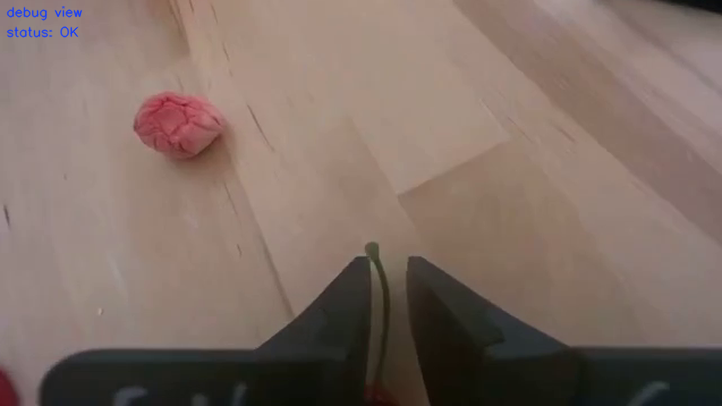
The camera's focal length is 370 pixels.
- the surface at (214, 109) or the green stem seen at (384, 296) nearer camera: The green stem seen at (384, 296)
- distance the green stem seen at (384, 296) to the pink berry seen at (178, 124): 9 cm
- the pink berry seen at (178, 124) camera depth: 13 cm
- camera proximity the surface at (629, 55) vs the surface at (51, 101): The surface at (629, 55)
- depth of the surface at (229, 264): 12 cm
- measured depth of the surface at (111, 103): 16 cm
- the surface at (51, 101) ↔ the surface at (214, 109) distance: 9 cm
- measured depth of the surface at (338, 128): 14 cm
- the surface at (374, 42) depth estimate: 15 cm
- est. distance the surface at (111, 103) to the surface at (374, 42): 12 cm
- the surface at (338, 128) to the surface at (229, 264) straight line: 6 cm
